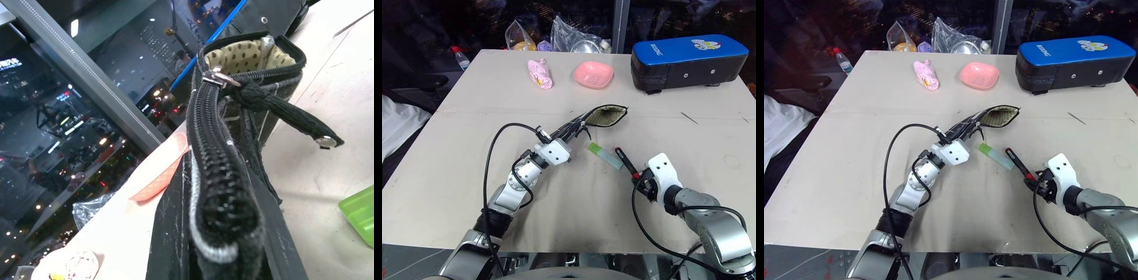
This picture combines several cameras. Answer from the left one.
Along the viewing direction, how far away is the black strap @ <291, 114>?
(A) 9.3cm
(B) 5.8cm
(A)
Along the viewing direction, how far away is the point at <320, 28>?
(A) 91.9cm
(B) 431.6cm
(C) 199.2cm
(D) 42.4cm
(D)
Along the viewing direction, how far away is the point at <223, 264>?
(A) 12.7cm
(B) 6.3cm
(B)
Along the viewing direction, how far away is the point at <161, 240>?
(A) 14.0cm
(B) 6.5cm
(B)
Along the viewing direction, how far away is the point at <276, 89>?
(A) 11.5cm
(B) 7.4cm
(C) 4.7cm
(A)
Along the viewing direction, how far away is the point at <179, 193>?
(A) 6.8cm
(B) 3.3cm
(A)
